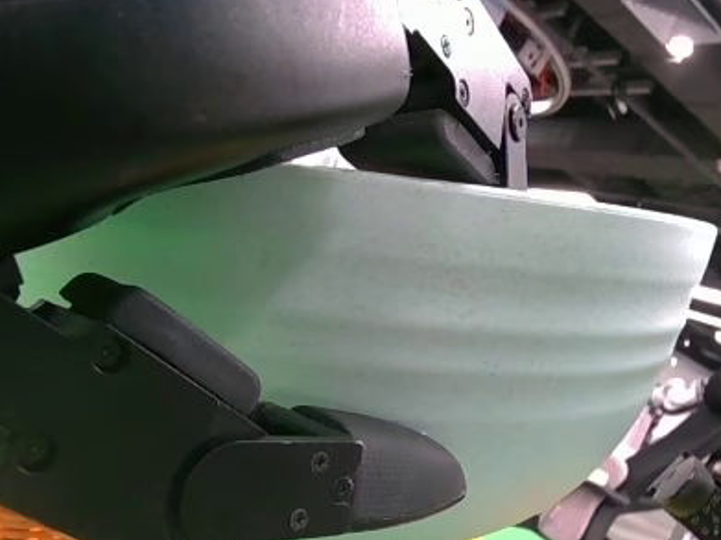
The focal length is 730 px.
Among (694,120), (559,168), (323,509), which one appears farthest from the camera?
(559,168)

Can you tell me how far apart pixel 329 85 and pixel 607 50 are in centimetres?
603.2

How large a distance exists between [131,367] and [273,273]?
0.114ft

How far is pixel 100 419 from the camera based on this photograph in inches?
2.81

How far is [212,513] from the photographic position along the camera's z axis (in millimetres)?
79

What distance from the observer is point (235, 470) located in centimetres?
8.0

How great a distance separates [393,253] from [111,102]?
0.054 meters

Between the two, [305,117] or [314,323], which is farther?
[314,323]

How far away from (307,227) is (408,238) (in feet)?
0.047

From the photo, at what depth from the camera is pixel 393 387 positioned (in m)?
0.108

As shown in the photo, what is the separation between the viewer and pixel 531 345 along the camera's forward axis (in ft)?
0.358

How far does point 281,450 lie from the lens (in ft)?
0.277

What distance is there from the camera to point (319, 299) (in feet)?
0.344

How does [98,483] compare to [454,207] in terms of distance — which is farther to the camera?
[454,207]

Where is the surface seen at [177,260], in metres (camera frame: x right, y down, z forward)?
(-0.026, -0.001, 0.108)

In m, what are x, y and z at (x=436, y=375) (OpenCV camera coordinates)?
(0.011, 0.016, 0.108)

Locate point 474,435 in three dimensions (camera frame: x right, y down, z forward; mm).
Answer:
(18, 27, 114)

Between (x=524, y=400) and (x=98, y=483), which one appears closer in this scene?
(x=98, y=483)

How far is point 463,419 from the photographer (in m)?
0.112

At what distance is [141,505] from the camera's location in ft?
0.245

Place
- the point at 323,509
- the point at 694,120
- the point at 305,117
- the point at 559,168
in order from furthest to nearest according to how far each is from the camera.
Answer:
the point at 559,168
the point at 694,120
the point at 323,509
the point at 305,117

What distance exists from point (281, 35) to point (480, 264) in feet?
0.163

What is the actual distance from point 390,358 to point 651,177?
22.125ft
